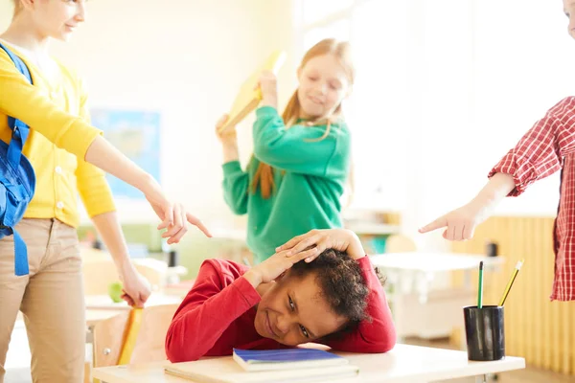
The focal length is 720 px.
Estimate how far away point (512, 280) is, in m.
1.458
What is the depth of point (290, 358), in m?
1.273
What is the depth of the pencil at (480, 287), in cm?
143.7
